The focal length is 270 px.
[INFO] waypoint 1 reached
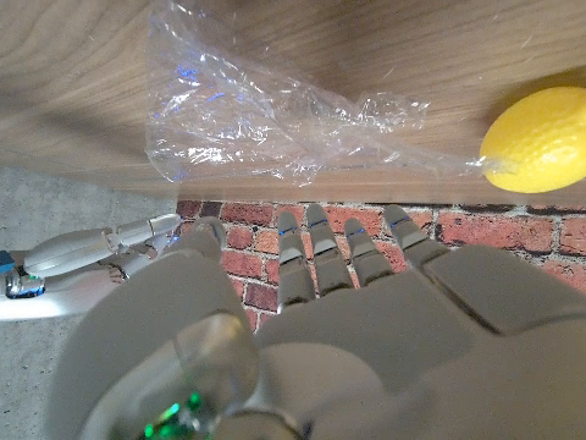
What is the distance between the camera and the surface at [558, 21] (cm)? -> 12.6 centimetres
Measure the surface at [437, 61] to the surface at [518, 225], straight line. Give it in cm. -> 46.9 centimetres
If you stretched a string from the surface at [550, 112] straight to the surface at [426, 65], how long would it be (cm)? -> 7.4 centimetres
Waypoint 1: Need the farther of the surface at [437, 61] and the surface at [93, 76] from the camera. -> the surface at [93, 76]
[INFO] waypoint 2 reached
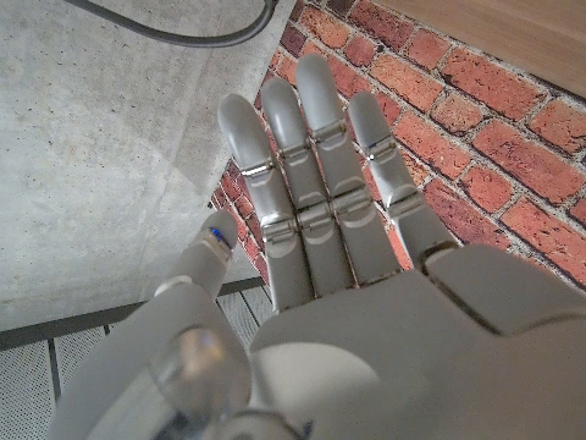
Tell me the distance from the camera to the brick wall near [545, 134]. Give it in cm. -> 47.1 centimetres
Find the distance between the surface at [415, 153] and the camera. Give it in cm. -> 61.5 centimetres
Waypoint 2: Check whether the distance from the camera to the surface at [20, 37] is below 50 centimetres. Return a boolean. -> false
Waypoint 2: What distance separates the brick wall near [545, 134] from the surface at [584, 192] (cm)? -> 10.5 centimetres
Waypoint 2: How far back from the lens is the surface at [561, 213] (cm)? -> 45.7 centimetres
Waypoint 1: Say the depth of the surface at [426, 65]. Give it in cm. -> 16.3 centimetres
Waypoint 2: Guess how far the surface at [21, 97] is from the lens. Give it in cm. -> 70.2 centimetres
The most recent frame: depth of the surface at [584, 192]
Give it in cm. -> 44.1 centimetres
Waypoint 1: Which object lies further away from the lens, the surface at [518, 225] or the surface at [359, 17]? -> the surface at [518, 225]
